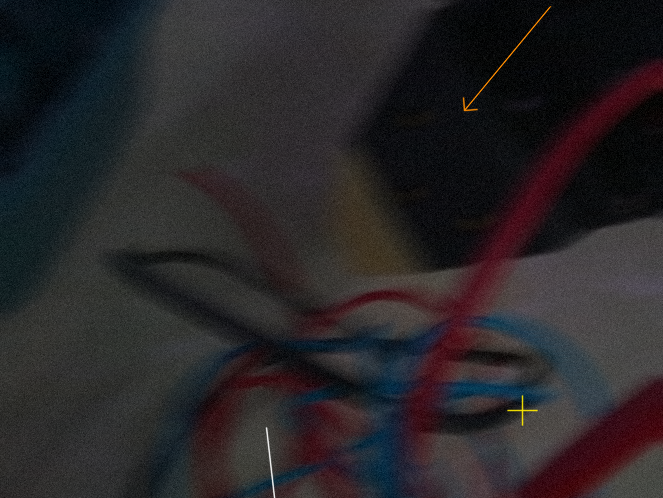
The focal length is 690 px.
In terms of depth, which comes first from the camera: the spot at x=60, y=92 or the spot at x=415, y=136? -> The spot at x=415, y=136 sits closer.
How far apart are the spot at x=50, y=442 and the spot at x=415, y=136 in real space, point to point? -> Just about 5.3 in.
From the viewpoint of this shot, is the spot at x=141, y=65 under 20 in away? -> Yes
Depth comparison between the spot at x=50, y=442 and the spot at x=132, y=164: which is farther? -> The spot at x=132, y=164, by depth.
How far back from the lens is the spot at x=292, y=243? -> I'd estimate 9.6 in.
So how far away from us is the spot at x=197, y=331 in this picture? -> About 8.8 in.
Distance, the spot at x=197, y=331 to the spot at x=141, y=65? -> Straight line: 3.3 in.
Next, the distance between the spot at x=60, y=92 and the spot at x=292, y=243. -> Around 3.8 in, point to point.
